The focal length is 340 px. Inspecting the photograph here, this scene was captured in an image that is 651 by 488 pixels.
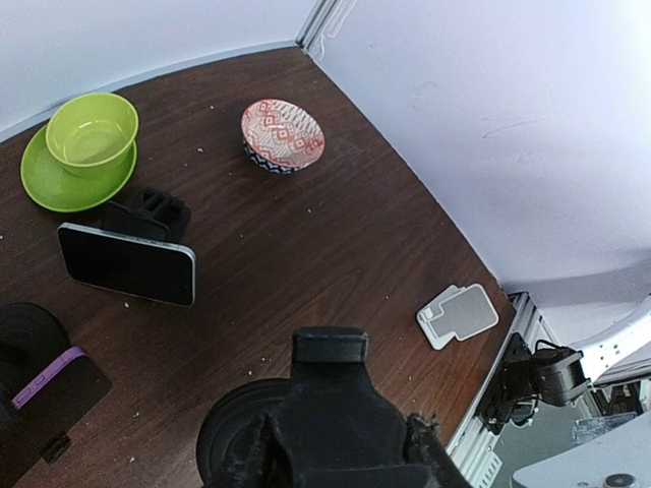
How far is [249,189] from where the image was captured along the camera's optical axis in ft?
1.430

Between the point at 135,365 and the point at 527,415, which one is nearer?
the point at 135,365

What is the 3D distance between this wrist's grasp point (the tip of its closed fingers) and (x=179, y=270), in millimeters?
243

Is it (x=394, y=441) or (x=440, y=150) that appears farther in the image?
(x=440, y=150)

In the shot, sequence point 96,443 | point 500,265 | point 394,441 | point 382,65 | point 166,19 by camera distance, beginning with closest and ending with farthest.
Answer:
point 394,441 < point 96,443 < point 166,19 < point 382,65 < point 500,265

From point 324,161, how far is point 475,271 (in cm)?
33.6

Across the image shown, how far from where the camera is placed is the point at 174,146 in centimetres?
40.4

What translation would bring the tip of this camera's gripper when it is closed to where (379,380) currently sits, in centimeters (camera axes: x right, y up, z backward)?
(5.7, -10.9, -32.5)

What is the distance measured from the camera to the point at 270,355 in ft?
1.202

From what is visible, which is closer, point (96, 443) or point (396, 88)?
point (96, 443)

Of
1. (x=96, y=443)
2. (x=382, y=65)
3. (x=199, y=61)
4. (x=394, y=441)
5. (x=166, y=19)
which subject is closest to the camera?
(x=394, y=441)

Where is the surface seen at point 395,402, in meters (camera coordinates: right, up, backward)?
(0.079, -0.193, -0.415)

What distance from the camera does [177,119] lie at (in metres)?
0.421

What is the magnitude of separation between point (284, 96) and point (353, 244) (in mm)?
285

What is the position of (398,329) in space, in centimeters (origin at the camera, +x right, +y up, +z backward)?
(8.8, -10.4, -46.2)

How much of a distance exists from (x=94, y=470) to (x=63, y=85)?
1.543 ft

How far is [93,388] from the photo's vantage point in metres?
0.176

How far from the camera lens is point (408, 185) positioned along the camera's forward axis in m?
0.593

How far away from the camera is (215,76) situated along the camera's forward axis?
19.01 inches

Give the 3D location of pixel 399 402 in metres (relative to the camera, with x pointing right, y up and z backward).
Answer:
(0.085, -0.195, -0.418)

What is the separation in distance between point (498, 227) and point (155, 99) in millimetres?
647

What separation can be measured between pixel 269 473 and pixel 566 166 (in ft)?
2.029

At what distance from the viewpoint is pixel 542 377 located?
42.1cm

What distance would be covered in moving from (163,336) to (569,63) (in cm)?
66.7

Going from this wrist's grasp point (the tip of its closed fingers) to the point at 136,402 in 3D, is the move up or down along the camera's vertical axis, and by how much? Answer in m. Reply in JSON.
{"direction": "down", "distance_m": 0.094}

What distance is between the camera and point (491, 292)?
599 millimetres

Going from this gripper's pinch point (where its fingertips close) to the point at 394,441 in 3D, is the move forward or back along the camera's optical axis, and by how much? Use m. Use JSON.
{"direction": "back", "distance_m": 0.017}
